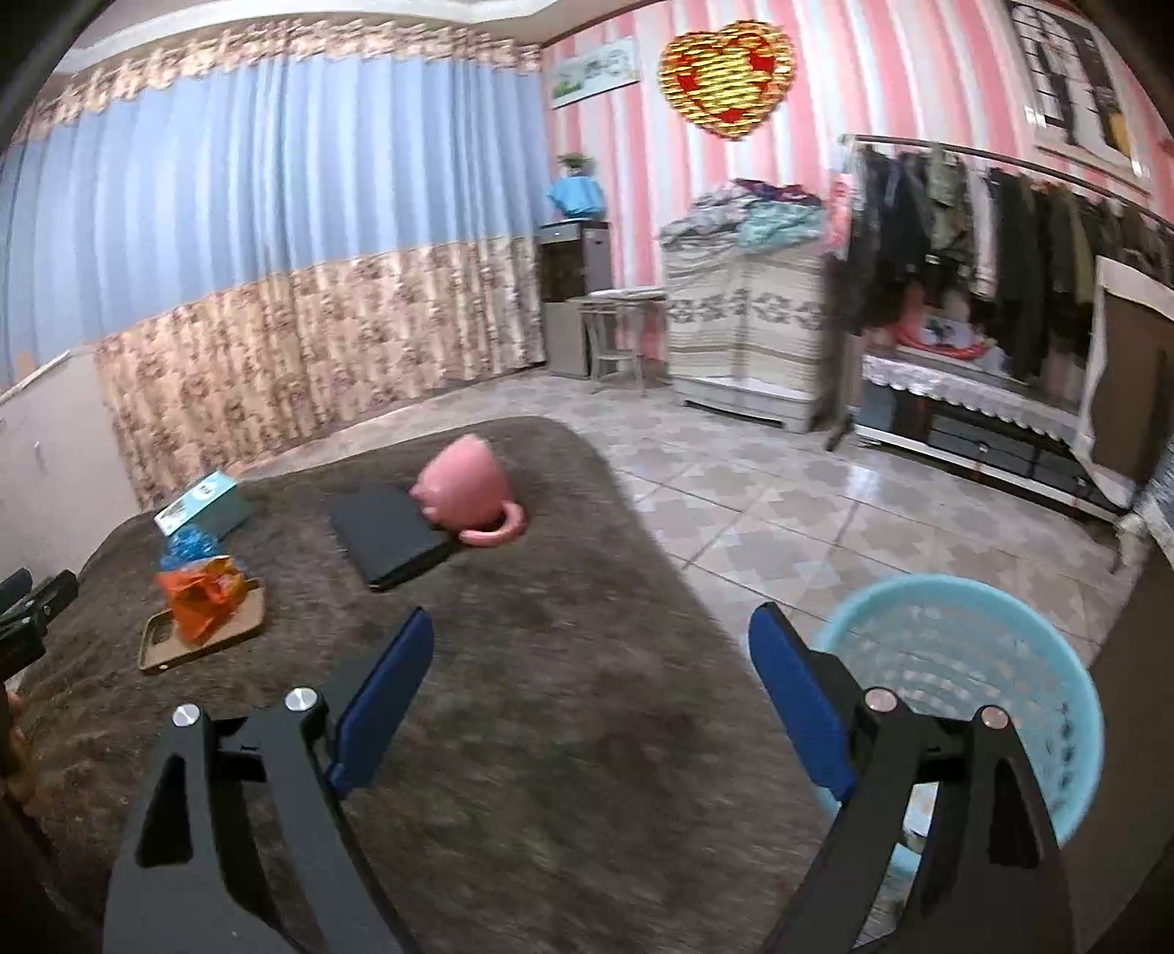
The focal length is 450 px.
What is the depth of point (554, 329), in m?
2.887
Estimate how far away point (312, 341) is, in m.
2.046
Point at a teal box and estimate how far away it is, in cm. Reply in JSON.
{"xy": [213, 505], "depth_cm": 37.4}
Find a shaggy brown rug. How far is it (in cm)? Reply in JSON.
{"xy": [593, 776], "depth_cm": 18.8}
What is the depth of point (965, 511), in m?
1.202
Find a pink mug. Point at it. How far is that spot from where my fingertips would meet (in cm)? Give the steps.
Where the fingertips would meet: at (592, 606), depth ~ 12.9 cm
Pink mug: at (462, 492), depth ~ 36.7 cm
Ahead = object depth - fingertip depth = 36.7 - 12.9 = 23.8 cm
Right of the fingertips ~ -10.6 cm
Down from the fingertips ~ -2.8 cm
Total distance = sqrt(ahead**2 + right**2 + down**2) = sqrt(23.8**2 + (-10.6)**2 + (-2.8)**2) = 26.2 cm
